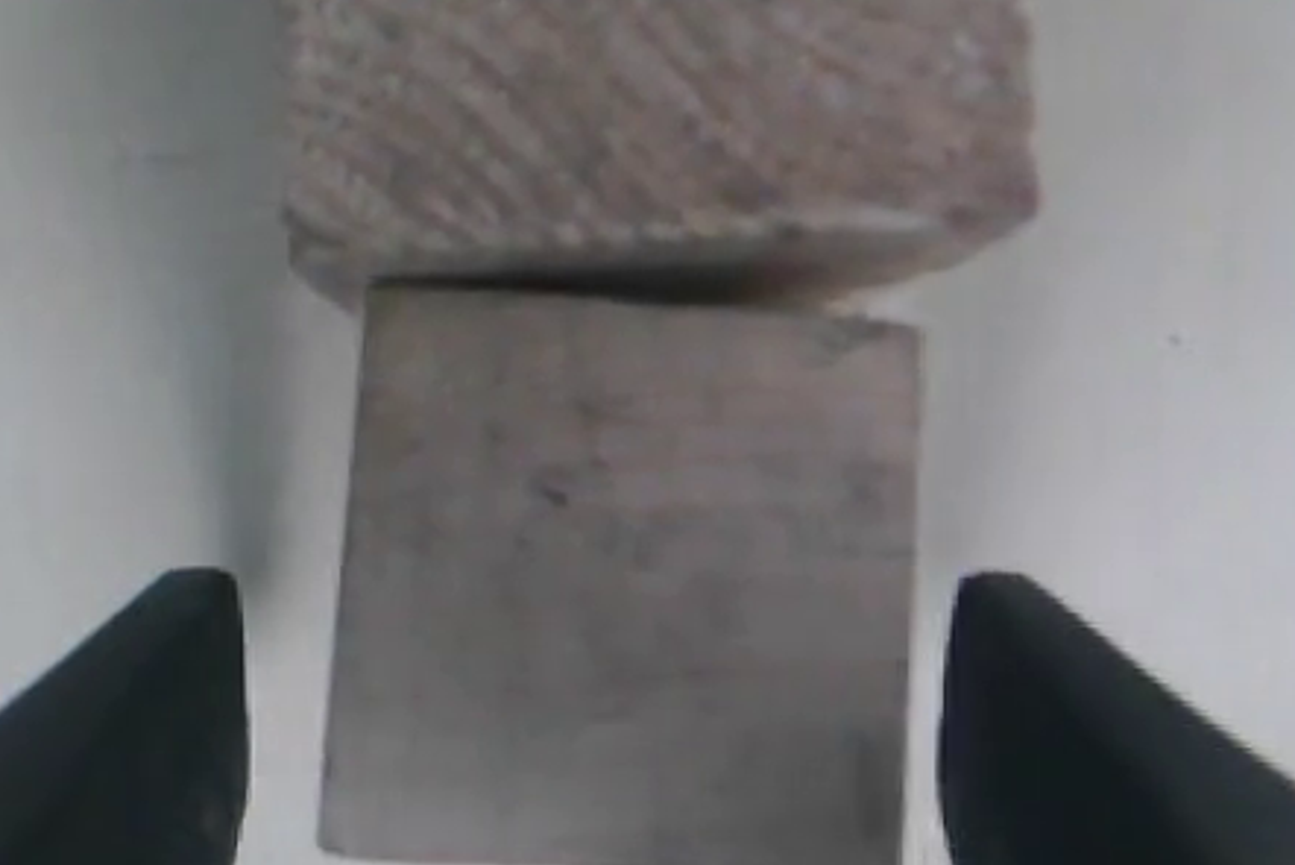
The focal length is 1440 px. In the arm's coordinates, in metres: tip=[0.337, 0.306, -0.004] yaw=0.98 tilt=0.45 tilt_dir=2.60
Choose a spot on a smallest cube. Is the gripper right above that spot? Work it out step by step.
Smallest cube: pixel (619, 584)
Where the gripper would land: (585, 666)
Error right in the image ≈ 0.003 m
Error up in the image ≈ 0.010 m
Image right, in the arm's axes = (cos(yaw), sin(yaw)) = (cos(0.98), sin(0.98)) = (0.557, 0.830)
Image up, in the arm's axes = (-sin(yaw), cos(yaw)) = (-0.830, 0.557)
Move = error right × image right + error up × image up = 0.003 × (0.557, 0.830) + 0.010 × (-0.830, 0.557) = (-0.007, 0.008) m
Target = tip + move = (0.337, 0.306) + (-0.007, 0.008) = (0.330, 0.314) m
Distance to move = √((-0.007)² + 0.008²) = 0.011 m
Lined up (within 0.02 m)? 0.011 < 0.02, so yes
